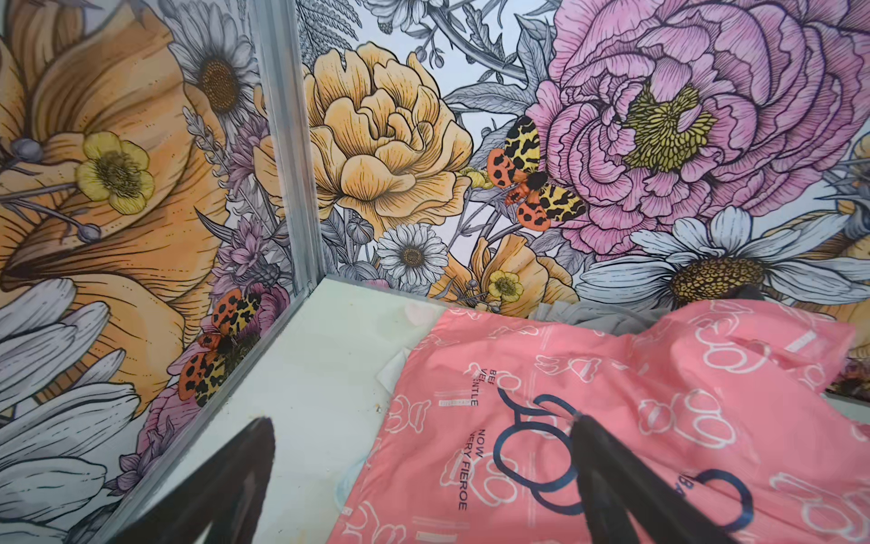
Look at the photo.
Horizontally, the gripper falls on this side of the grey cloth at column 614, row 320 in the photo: left
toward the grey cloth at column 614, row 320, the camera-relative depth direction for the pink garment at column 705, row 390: farther
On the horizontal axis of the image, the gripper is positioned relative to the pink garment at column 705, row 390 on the left.
